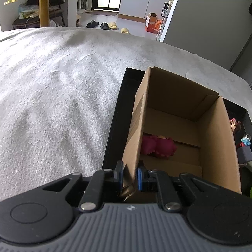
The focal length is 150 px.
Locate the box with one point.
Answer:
(173, 124)

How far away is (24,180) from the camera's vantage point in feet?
0.654

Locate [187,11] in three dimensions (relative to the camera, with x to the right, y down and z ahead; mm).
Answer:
(626, -1204, 1037)

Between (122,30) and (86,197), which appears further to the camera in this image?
(122,30)

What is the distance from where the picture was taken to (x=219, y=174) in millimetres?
184

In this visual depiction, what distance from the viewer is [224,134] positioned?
20.0 cm

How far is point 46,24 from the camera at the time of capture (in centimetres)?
74.3

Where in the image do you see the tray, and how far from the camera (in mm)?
[113,135], 260 mm

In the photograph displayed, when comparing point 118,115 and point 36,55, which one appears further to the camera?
point 36,55

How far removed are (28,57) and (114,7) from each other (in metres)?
3.155

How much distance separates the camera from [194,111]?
275 mm

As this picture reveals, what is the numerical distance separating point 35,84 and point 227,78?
77.7 cm

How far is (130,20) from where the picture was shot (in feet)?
7.223

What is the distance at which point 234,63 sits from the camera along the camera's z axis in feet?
4.392

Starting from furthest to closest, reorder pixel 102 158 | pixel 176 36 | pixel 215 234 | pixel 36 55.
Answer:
1. pixel 176 36
2. pixel 36 55
3. pixel 102 158
4. pixel 215 234

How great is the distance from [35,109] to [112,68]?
0.811 feet

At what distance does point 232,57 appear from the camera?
1294 mm

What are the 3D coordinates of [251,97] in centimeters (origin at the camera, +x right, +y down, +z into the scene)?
(61.8, -14.8, 49.8)

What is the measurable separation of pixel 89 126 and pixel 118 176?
0.618 feet

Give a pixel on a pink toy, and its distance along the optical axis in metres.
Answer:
(158, 147), 0.225 metres
